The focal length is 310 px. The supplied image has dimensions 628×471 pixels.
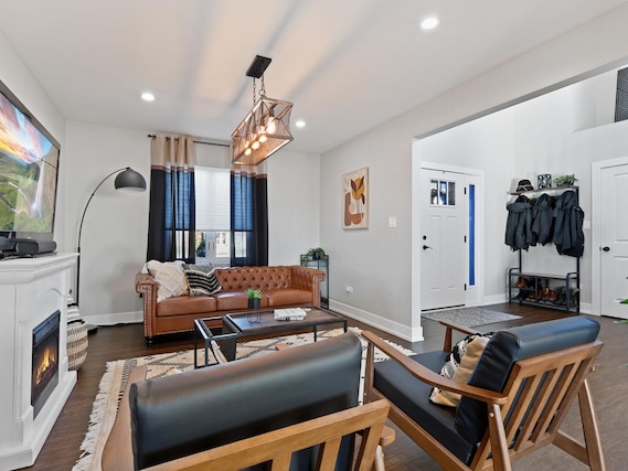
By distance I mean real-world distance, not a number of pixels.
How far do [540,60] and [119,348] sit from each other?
4613 mm

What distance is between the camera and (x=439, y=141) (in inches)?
196

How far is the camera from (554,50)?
2375 mm

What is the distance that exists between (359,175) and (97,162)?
3.57m

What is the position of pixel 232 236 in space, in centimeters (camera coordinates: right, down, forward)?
(-126, 2, 472)

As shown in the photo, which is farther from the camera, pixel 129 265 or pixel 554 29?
pixel 129 265

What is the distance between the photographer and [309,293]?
13.4ft

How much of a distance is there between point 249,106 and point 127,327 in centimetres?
320

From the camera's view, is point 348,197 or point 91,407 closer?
point 91,407

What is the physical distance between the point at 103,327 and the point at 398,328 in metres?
3.76

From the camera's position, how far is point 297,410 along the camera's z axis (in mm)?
786

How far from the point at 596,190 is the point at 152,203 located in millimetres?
6461

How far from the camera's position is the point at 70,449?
5.57ft

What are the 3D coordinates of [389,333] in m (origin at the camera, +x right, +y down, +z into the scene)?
(0.91, 1.20, 3.86)

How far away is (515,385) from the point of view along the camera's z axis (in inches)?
44.2

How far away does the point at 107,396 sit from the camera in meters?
2.22

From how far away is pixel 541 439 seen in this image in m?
1.41

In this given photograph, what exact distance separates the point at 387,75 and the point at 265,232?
2836 millimetres

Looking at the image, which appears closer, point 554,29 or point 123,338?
point 554,29

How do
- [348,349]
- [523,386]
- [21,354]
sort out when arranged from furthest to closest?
[21,354]
[523,386]
[348,349]

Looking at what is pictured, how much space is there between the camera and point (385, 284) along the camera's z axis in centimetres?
405

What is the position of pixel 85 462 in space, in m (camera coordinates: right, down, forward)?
(-1.20, 1.20, 1.59)

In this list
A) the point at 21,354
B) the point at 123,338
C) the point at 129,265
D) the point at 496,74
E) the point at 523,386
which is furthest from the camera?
the point at 129,265
